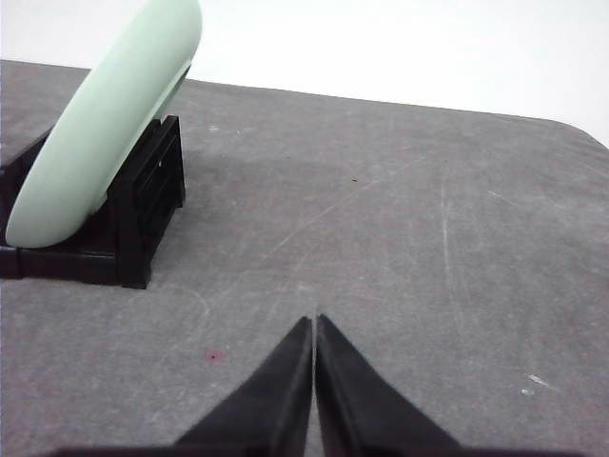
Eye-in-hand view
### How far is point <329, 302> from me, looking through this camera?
It's about 297 millimetres away.

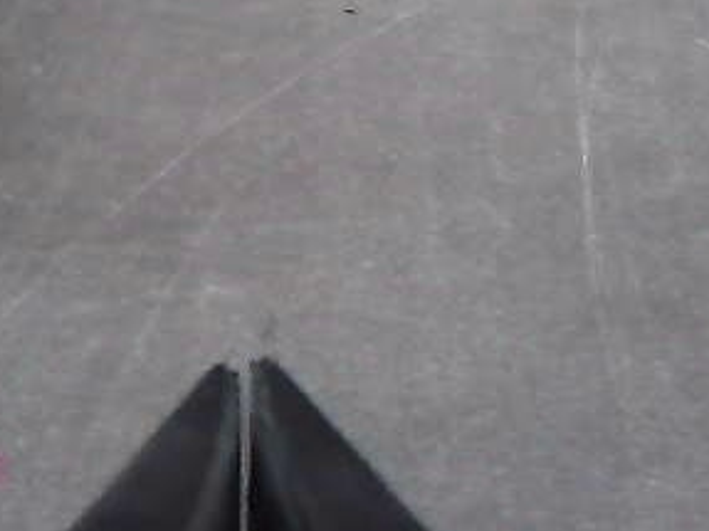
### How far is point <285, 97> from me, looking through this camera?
It's about 389 millimetres away.

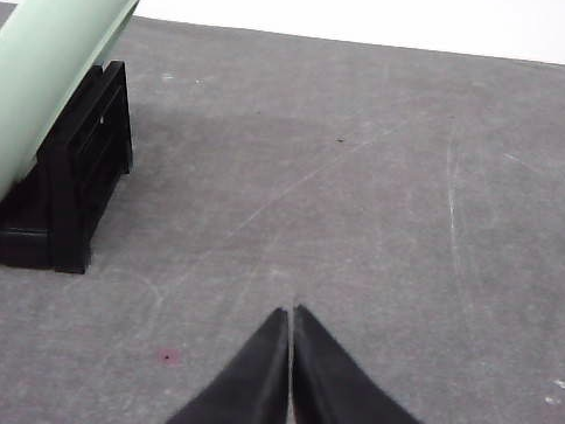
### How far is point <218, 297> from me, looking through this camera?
It's about 287 millimetres away.

